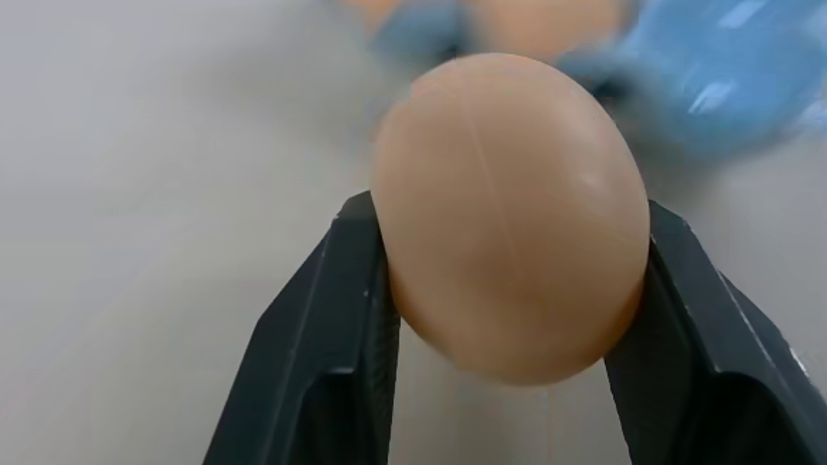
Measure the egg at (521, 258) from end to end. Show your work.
Physical size: about 4.5 cm
Edge pixels: (480, 55), (547, 382)
Size in pixels = sqrt((547 - 480)^2 + (382 - 55)^2) = 334 px
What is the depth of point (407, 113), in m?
0.076
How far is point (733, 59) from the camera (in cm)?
14.8
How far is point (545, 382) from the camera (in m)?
0.071
